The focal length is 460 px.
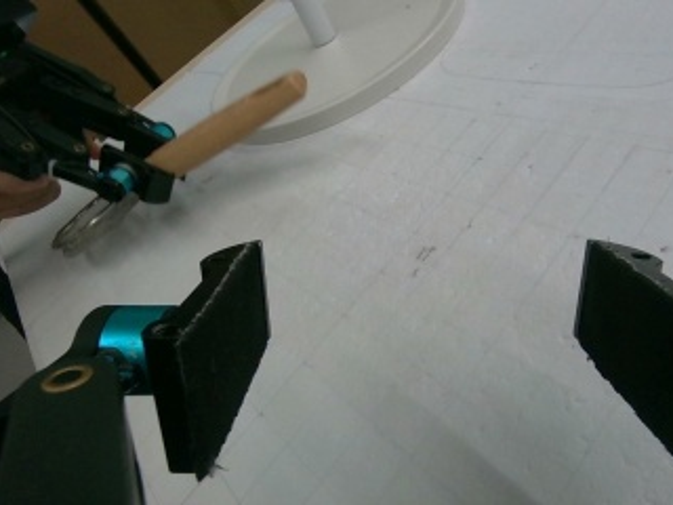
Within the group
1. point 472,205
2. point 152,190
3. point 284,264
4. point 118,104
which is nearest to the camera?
point 472,205

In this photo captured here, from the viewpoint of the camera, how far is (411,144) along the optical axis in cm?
23.7

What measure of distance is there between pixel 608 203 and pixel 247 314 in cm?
13.7

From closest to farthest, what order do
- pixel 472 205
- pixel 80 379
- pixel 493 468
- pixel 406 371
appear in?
pixel 80 379
pixel 493 468
pixel 406 371
pixel 472 205

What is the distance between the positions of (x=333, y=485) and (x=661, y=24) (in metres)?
0.246

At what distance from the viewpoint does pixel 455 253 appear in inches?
6.99

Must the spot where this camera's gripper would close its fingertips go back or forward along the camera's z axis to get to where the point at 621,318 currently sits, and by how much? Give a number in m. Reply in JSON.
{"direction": "back", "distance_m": 0.031}

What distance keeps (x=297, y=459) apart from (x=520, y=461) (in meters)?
0.073

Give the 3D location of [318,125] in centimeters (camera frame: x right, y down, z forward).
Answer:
(-1.1, -8.0, 28.8)

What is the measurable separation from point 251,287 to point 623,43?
22.0 centimetres

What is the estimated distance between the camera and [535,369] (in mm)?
135

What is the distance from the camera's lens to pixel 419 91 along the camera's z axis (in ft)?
0.872

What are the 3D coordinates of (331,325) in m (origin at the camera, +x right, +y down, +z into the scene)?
(-0.002, 0.029, 0.185)

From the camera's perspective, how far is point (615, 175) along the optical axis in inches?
6.45

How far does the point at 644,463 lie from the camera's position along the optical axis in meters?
0.107

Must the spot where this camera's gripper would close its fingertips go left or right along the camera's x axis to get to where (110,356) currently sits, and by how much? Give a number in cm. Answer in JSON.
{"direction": "left", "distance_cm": 5.4}

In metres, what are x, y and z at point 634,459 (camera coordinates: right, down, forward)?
(0.075, 0.052, 0.109)

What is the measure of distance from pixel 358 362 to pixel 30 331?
238 millimetres

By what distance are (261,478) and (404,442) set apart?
0.052 m

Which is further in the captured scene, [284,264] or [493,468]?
[284,264]

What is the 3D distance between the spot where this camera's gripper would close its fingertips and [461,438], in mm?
57

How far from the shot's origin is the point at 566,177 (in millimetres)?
174

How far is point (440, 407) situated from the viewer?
14.2cm

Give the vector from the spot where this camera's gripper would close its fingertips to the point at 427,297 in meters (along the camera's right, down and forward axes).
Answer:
(0.017, 0.011, 0.060)

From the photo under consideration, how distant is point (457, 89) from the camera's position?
0.248 meters

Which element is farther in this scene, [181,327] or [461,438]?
[461,438]

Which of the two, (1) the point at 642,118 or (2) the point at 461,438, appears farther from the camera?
(1) the point at 642,118
